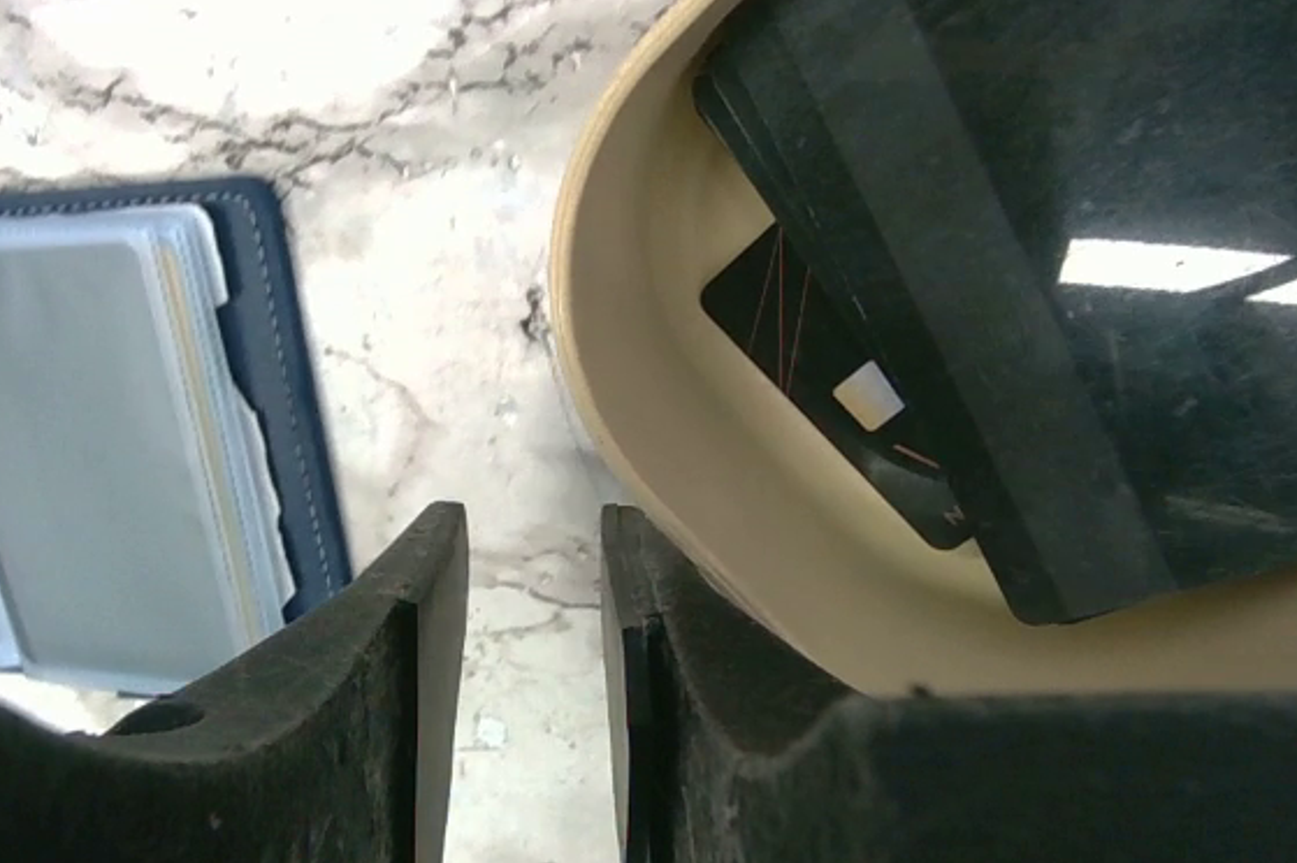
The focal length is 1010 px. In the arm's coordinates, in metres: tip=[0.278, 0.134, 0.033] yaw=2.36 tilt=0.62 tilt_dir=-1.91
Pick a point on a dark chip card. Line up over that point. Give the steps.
Dark chip card: pixel (834, 397)
Where the gripper would land: (576, 471)
Error right in the image ≈ 0.040 m
Error up in the image ≈ 0.020 m
Image right, in the arm's axes = (cos(yaw), sin(yaw)) = (cos(2.36), sin(2.36)) = (-0.710, 0.704)
Image up, in the arm's axes = (-sin(yaw), cos(yaw)) = (-0.704, -0.710)
Move = error right · image right + error up · image up = 0.040 · (-0.710, 0.704) + 0.020 · (-0.704, -0.710) = (-0.042, 0.014) m
Target = tip + move = (0.278, 0.134) + (-0.042, 0.014) = (0.236, 0.148) m
Distance to move = √((-0.042)² + 0.014²) = 0.044 m
Lined up before the move (within 0.02 m)? 0.044 ≥ 0.02, so no
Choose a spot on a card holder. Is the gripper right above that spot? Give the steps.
Card holder: pixel (265, 372)
Where the gripper would land: (576, 471)
Error right in the image ≈ -0.054 m
Error up in the image ≈ 0.015 m
Image right, in the arm's axes = (cos(yaw), sin(yaw)) = (cos(2.36), sin(2.36)) = (-0.710, 0.704)
Image up, in the arm's axes = (-sin(yaw), cos(yaw)) = (-0.704, -0.710)
Move = error right · image right + error up · image up = -0.054 · (-0.710, 0.704) + 0.015 · (-0.704, -0.710) = (0.028, -0.049) m
Target = tip + move = (0.278, 0.134) + (0.028, -0.049) = (0.306, 0.085) m
Distance to move = √(0.028² + (-0.049)²) = 0.056 m
Lined up (within 0.02 m)? 0.056 ≥ 0.02, so no
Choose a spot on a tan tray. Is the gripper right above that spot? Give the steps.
Tan tray: pixel (706, 465)
Where the gripper would land: (576, 471)
Error right in the image ≈ 0.026 m
Error up in the image ≈ 0.014 m
Image right, in the arm's axes = (cos(yaw), sin(yaw)) = (cos(2.36), sin(2.36)) = (-0.710, 0.704)
Image up, in the arm's axes = (-sin(yaw), cos(yaw)) = (-0.704, -0.710)
Move = error right · image right + error up · image up = 0.026 · (-0.710, 0.704) + 0.014 · (-0.704, -0.710) = (-0.028, 0.008) m
Target = tip + move = (0.278, 0.134) + (-0.028, 0.008) = (0.250, 0.142) m
Distance to move = √((-0.028)² + 0.008²) = 0.029 m
Lined up (within 0.02 m)? 0.029 ≥ 0.02, so no
